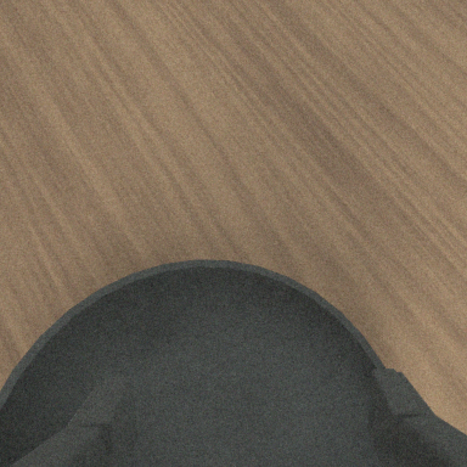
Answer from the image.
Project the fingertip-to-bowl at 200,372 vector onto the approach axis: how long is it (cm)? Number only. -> 3.5
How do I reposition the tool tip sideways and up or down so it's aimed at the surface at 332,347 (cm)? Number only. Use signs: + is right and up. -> (3.1, 0.4)
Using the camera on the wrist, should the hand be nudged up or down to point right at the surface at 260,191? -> up
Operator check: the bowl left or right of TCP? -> left
